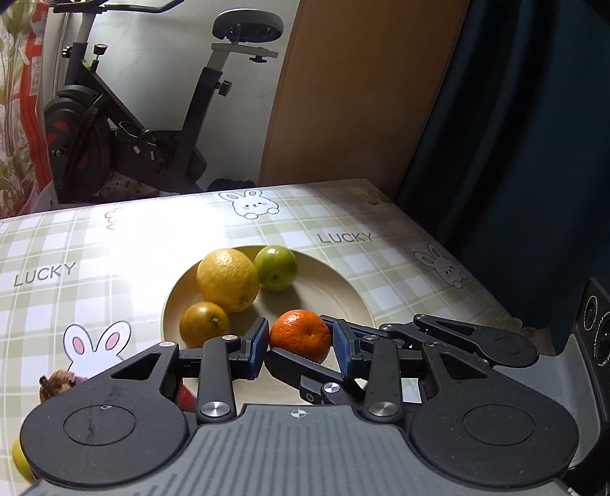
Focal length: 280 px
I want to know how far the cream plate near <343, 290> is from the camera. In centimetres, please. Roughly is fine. 30 cm
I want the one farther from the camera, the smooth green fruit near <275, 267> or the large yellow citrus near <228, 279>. the smooth green fruit
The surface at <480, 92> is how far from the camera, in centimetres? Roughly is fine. 39 cm
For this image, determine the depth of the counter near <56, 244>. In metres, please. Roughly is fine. 0.27 m
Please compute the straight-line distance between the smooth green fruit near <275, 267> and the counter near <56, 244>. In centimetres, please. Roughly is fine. 29 cm
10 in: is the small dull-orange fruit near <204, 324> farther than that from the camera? nope
